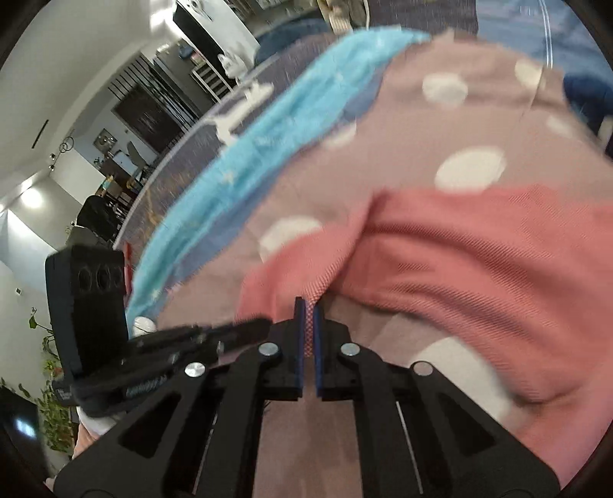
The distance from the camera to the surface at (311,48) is 17.5 inches.
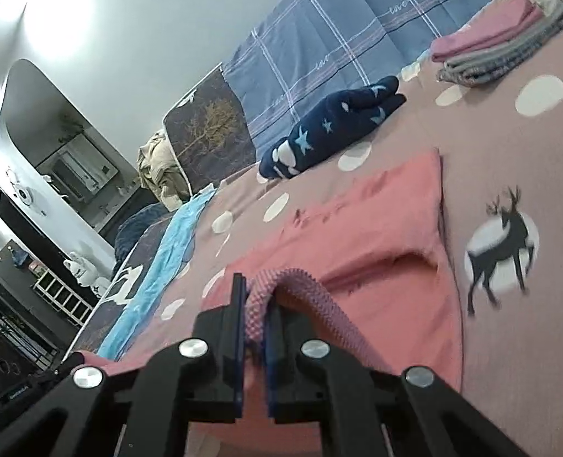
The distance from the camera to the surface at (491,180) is 11.0 inches.
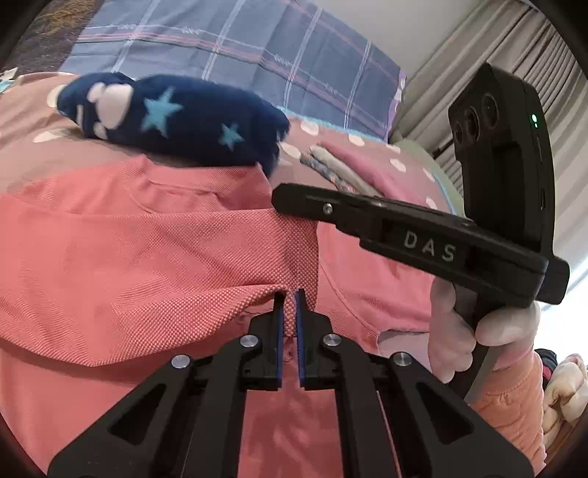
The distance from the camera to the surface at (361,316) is 9.2 inches.
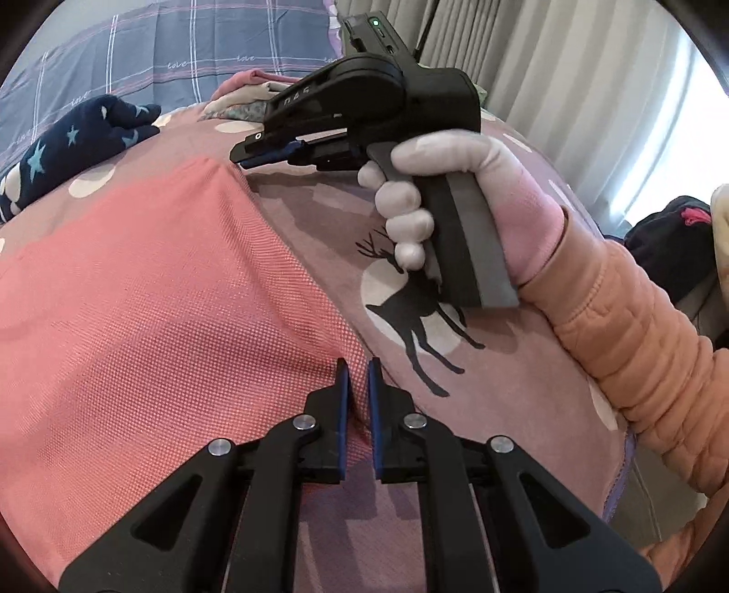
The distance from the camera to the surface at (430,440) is 2.7 inches.
